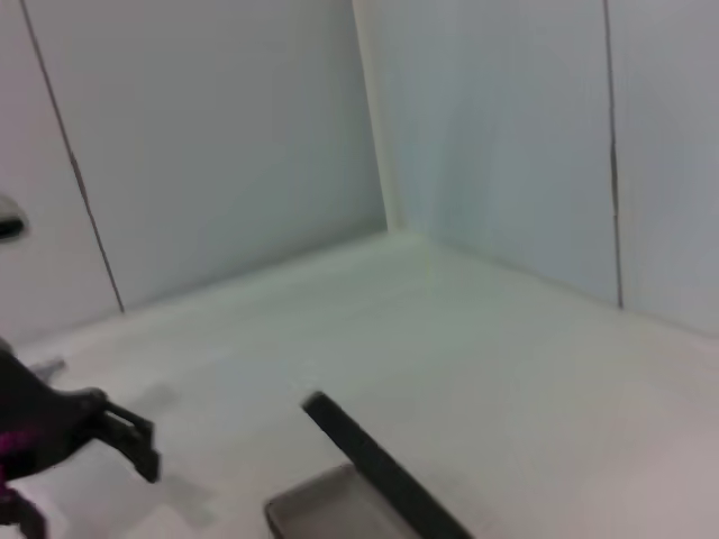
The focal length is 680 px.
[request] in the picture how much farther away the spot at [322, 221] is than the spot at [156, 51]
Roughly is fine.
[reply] 0.17 m
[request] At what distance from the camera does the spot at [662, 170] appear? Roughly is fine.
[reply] 0.53 m
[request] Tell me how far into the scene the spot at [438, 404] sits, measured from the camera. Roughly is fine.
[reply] 0.53 m
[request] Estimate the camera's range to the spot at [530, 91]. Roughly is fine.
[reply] 0.62 m
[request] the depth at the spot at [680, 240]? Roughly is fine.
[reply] 0.54 m
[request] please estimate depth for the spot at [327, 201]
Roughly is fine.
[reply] 0.88 m
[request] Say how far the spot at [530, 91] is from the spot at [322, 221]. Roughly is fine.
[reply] 0.35 m
